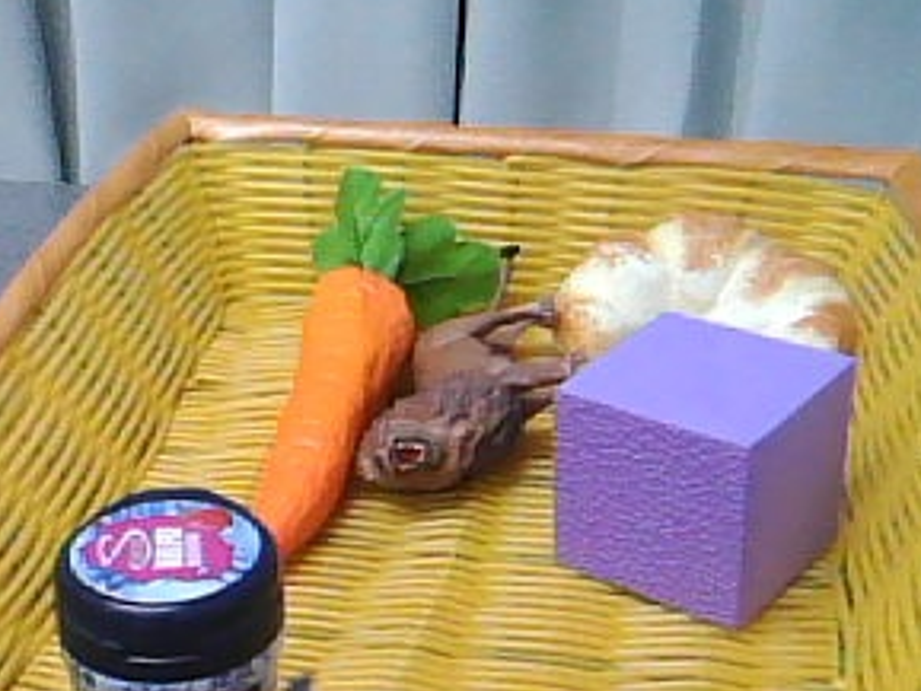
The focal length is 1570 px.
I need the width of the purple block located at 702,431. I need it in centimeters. 8.3
